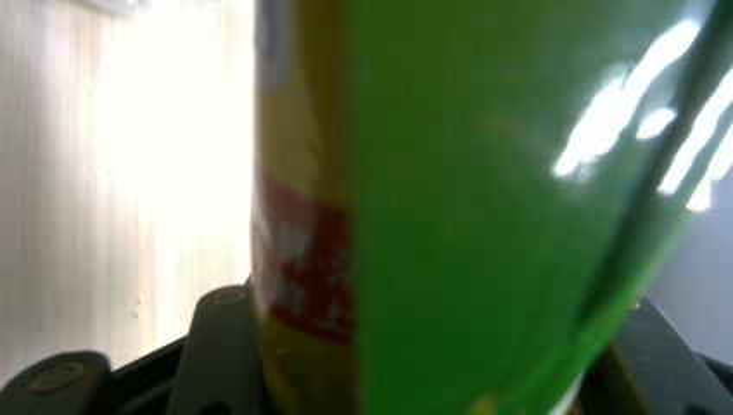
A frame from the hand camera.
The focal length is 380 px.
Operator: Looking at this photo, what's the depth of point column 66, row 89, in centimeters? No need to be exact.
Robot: 13 cm
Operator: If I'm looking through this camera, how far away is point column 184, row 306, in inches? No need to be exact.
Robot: 8 in
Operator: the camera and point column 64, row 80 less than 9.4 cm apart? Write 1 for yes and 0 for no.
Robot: 0
